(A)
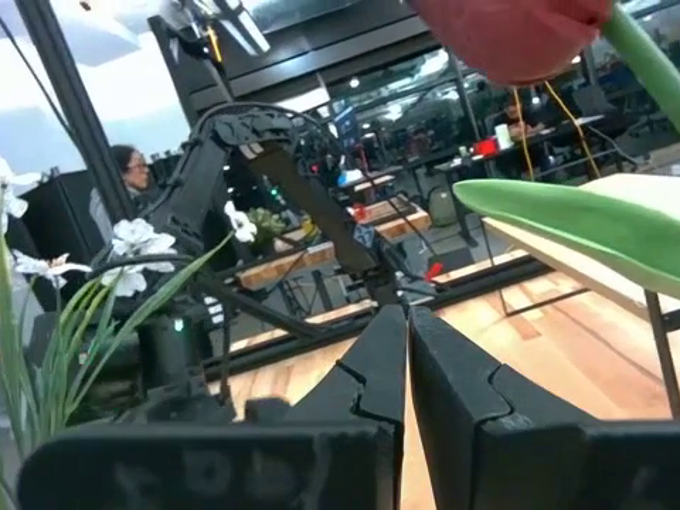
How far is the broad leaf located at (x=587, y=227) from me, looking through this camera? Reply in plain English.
91 millimeters from the camera.
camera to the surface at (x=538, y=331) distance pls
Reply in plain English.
Approximately 568 millimeters.
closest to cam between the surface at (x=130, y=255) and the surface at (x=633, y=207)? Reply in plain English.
The surface at (x=633, y=207) is closest.
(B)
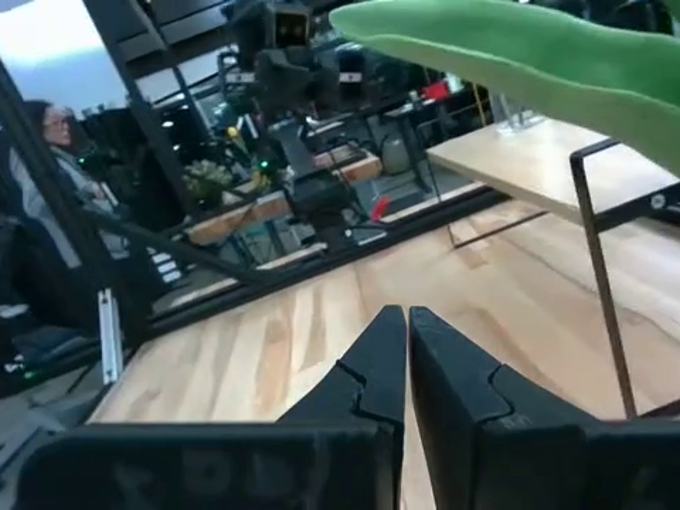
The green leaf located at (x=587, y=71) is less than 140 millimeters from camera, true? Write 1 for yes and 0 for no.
1
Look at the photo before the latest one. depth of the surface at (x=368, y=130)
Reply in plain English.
4393 millimeters, roughly.
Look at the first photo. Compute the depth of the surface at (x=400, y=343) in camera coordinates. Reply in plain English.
83 millimeters.
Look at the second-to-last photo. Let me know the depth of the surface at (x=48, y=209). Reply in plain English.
3447 millimeters from the camera.
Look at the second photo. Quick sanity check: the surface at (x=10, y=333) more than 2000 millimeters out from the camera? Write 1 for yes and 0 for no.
0
